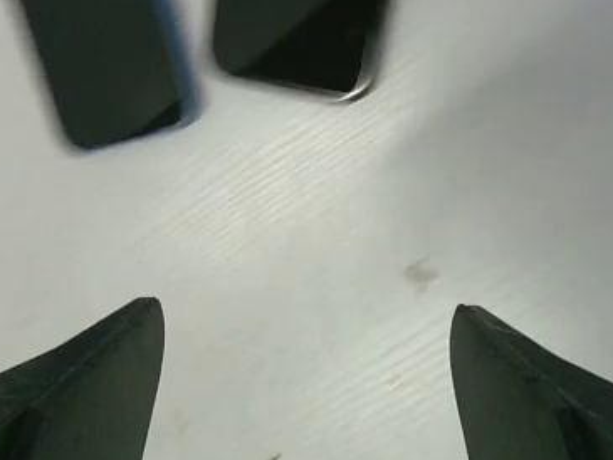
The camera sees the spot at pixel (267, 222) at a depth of 29 cm.
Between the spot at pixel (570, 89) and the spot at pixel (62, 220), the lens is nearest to the spot at pixel (570, 89).
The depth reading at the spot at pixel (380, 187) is 27 cm.
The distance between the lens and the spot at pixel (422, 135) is 26 cm.
